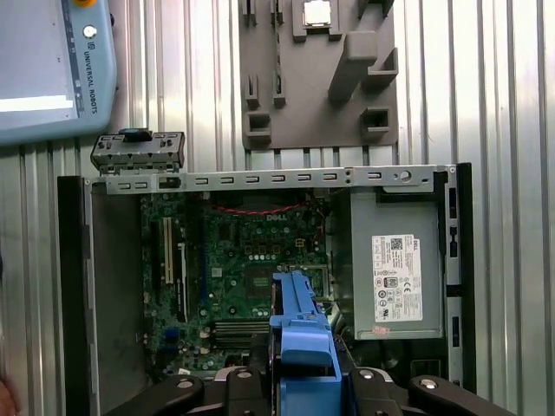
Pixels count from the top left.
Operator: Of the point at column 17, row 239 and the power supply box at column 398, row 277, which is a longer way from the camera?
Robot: The point at column 17, row 239
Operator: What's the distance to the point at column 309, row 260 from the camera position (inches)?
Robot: About 17.5 inches
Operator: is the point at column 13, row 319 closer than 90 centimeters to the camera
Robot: Yes
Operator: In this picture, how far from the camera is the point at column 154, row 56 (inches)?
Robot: About 18.3 inches
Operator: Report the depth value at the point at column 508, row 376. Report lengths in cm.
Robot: About 45.7 centimeters
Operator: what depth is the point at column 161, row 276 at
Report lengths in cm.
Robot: About 44.2 centimeters
